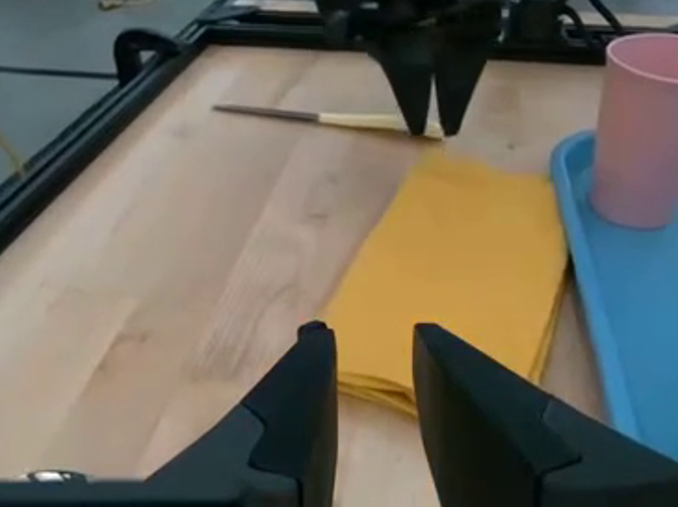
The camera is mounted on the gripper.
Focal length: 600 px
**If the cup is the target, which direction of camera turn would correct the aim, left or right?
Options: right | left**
right

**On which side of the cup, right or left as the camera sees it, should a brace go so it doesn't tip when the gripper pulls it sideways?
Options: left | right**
left

